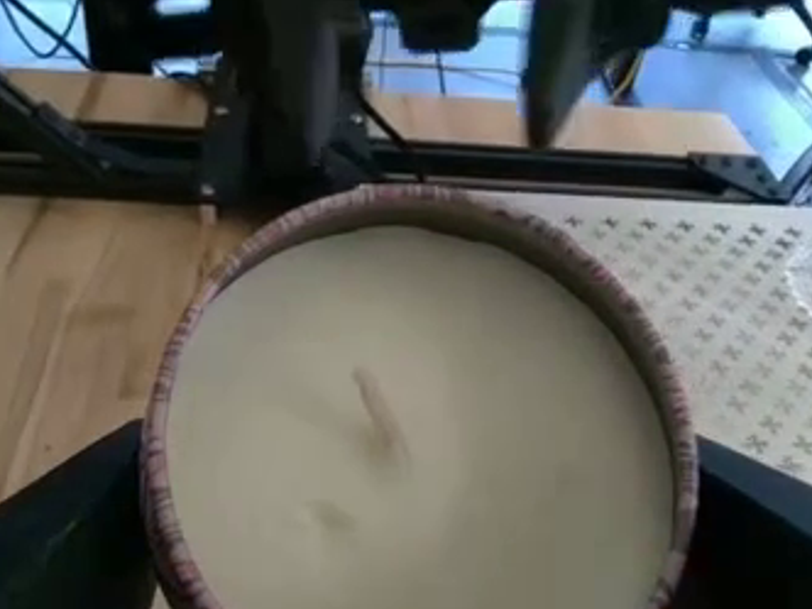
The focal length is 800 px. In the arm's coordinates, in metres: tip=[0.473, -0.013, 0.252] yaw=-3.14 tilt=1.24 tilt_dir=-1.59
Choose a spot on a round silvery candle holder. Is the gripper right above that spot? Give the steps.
Round silvery candle holder: pixel (417, 461)
Going straight down, the gripper lands at: (413, 449)
Gap right in the image ≈ -0.004 m
Gap up in the image ≈ -0.018 m
Image right, in the arm's axes = (cos(yaw), sin(yaw)) = (cos(-3.14), sin(-3.14)) = (-1.000, -0.002)
Image up, in the arm's axes = (-sin(yaw), cos(yaw)) = (0.002, -1.000)
Move = gap right · image right + gap up · image up = -0.004 · (-1.000, -0.002) + (-0.018) · (0.002, -1.000) = (0.004, 0.018) m
Goal = tip + move = (0.473, -0.013) + (0.004, 0.018) = (0.477, 0.005) m
Length of the move = √(0.004² + 0.018²) = 0.018 m
Lined up (within 0.02 m)? 0.018 < 0.02, so yes
